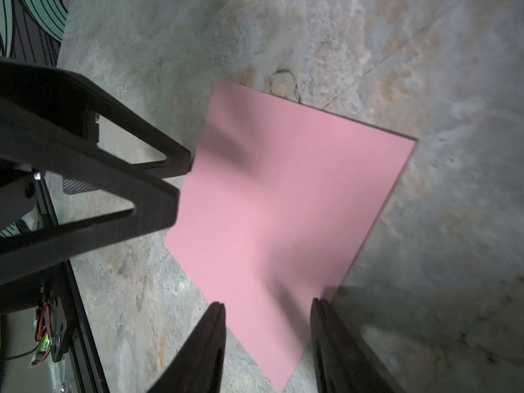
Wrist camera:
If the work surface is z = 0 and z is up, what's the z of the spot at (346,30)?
It's 0.000 m up.
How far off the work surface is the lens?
It's 0.094 m up.
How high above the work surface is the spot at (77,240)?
It's 0.064 m up.
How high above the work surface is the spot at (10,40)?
It's 0.046 m up.
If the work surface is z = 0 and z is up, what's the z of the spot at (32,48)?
Its height is 0.020 m.
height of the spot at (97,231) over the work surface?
Its height is 0.059 m.
